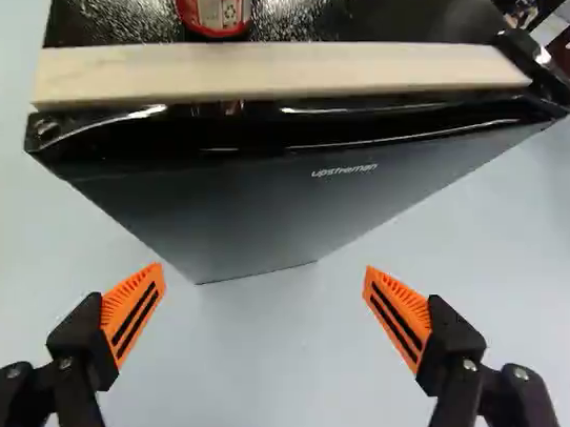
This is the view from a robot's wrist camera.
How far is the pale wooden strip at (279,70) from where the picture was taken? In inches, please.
roughly 7.9 in
